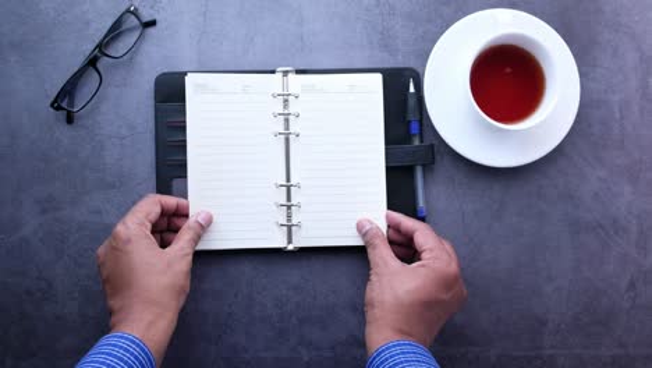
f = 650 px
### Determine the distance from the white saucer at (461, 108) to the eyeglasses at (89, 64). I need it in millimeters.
374 mm

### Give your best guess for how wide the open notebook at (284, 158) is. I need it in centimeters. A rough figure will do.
19 cm

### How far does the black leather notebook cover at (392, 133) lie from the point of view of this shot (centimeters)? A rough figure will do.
66 cm

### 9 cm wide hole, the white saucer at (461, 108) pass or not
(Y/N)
N

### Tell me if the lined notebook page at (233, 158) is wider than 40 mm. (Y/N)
Y

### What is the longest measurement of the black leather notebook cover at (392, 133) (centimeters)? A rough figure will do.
28 cm

